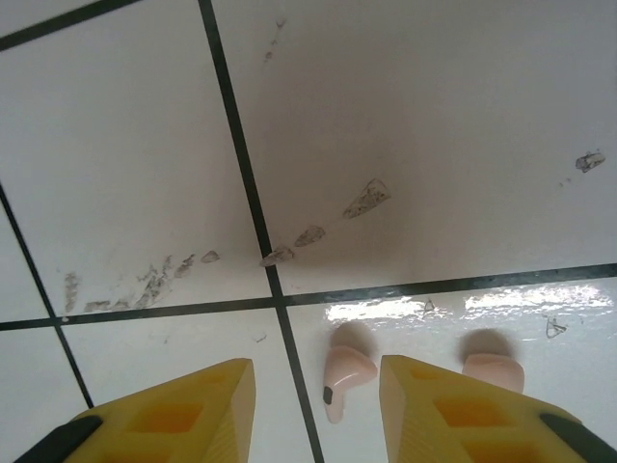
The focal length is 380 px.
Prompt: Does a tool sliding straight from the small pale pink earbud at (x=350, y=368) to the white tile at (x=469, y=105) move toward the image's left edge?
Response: No.

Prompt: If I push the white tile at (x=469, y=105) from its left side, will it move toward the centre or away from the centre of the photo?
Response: Away from the centre.

